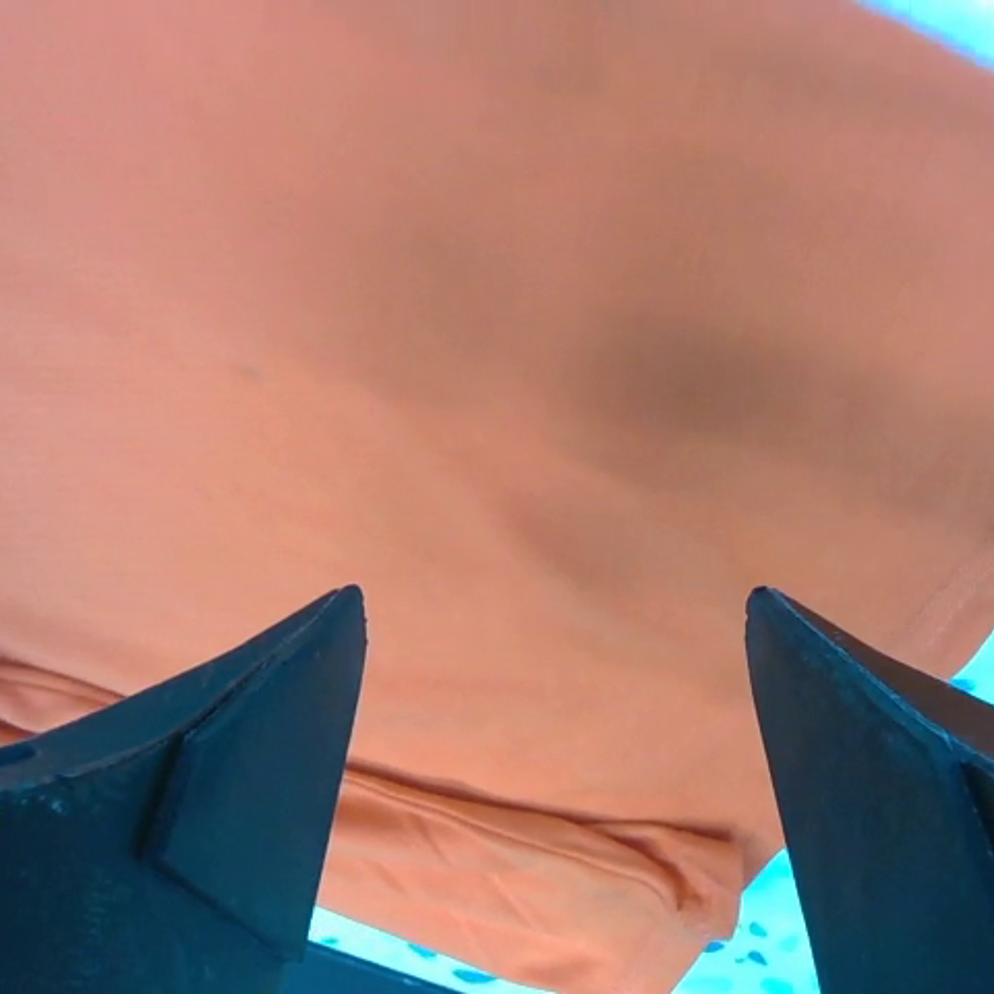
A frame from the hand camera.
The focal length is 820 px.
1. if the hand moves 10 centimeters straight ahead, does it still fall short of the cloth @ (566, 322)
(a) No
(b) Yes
(a)
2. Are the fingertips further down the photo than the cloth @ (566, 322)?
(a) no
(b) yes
(b)
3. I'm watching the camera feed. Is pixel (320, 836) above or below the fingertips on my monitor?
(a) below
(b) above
(a)
